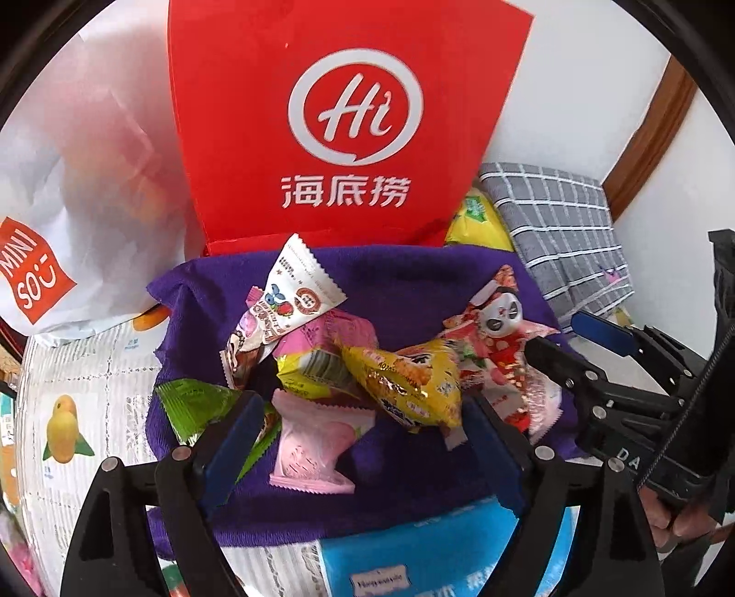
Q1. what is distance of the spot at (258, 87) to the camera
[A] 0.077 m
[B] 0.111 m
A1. [B]

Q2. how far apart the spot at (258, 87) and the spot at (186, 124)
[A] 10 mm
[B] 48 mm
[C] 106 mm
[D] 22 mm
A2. [B]

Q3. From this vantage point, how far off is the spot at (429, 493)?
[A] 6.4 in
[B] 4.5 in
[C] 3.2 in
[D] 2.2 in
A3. [A]

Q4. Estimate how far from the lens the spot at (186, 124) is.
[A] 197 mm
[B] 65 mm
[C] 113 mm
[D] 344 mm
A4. [C]

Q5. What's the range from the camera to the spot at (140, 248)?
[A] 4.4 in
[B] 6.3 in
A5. [B]

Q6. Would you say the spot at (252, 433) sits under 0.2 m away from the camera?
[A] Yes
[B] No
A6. [A]

